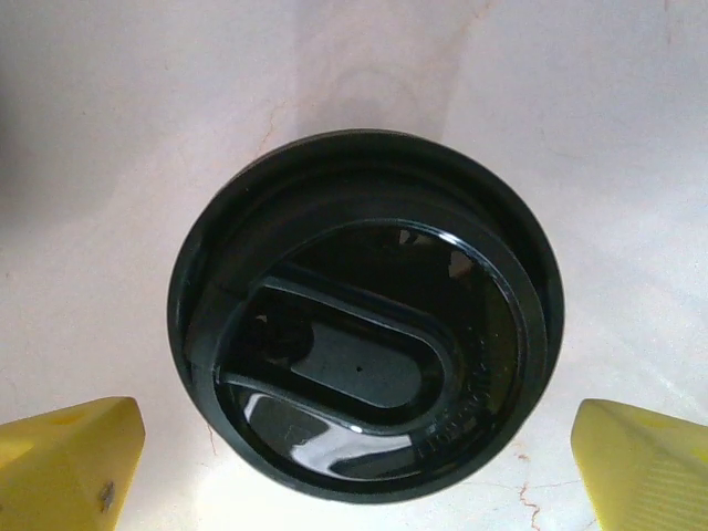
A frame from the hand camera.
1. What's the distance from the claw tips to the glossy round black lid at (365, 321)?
The gap is 2.2 centimetres.
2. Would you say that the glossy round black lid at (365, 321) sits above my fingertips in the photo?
Yes.
